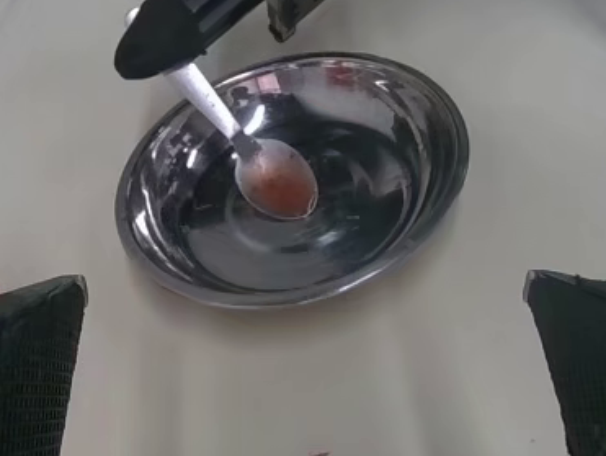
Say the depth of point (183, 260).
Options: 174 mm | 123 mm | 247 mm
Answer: 247 mm
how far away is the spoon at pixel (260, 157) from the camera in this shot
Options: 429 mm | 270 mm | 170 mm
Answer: 270 mm
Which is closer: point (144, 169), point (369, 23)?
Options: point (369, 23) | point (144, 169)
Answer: point (144, 169)
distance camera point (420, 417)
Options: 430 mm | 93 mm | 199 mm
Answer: 199 mm
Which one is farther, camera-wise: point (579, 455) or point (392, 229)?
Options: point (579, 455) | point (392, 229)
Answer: point (392, 229)
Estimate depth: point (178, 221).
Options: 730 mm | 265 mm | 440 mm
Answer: 265 mm
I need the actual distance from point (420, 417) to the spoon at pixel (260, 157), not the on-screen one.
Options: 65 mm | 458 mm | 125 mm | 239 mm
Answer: 125 mm
